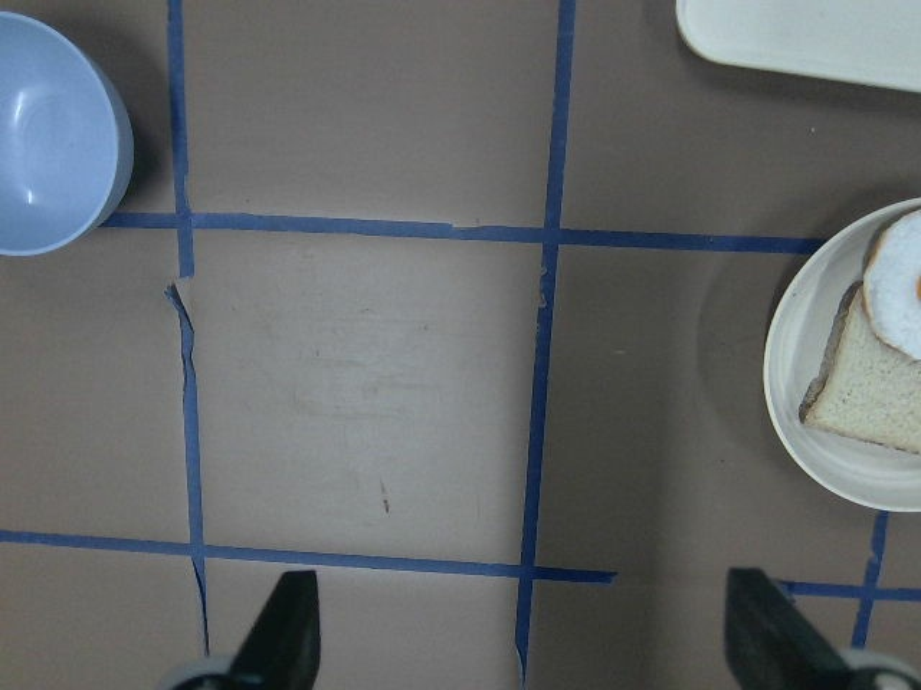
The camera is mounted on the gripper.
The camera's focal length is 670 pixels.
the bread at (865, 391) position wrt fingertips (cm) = right by 24, then up by 0, then forward by 26
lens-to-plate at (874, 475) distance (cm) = 44
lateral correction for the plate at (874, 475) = right
